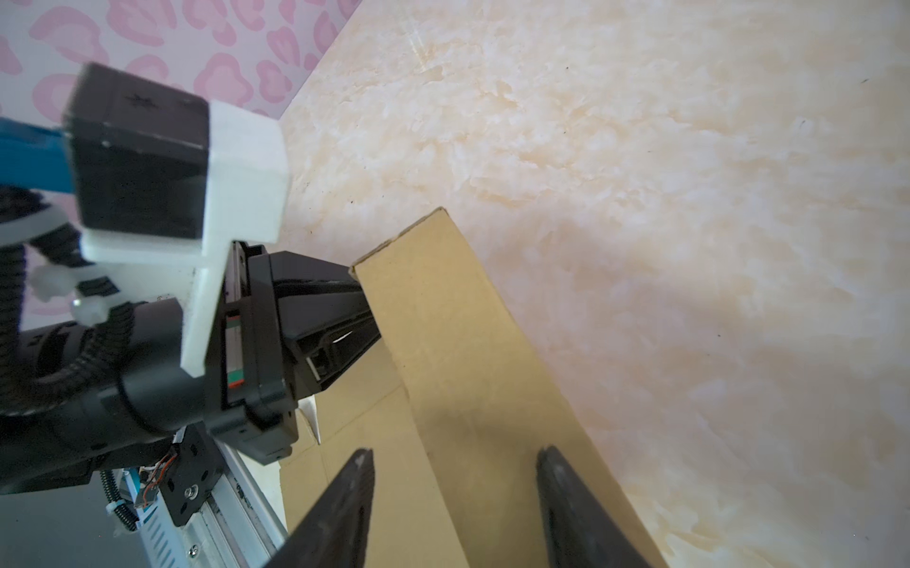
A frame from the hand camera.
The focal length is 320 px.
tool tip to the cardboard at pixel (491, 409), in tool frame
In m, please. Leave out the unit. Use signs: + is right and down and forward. (0.015, -0.003, 0.018)
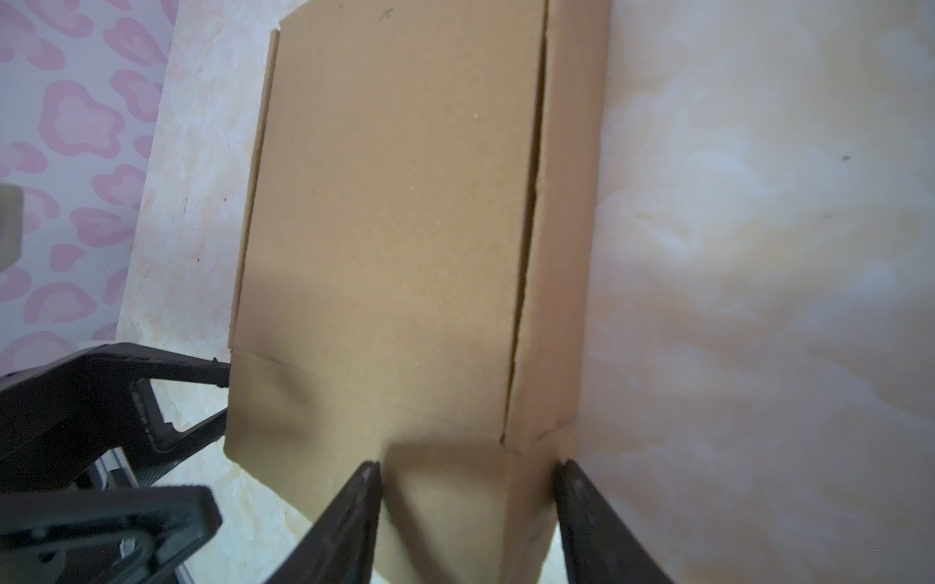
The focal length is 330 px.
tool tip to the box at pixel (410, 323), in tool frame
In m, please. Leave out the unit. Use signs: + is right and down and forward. (-0.014, -0.037, 0.020)
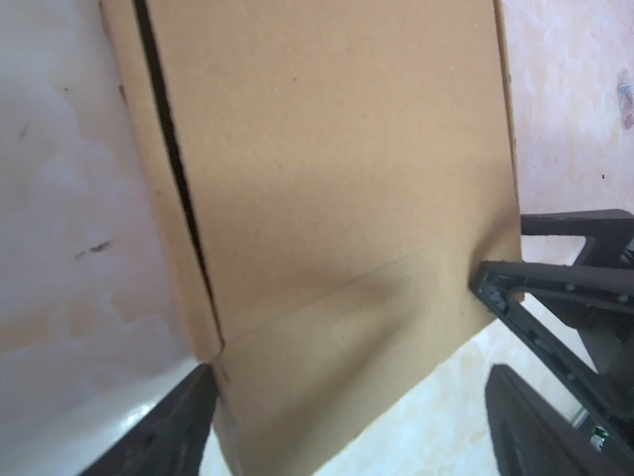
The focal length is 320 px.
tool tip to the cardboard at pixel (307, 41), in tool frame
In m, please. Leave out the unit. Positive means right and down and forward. (-0.012, -0.085, 0.044)
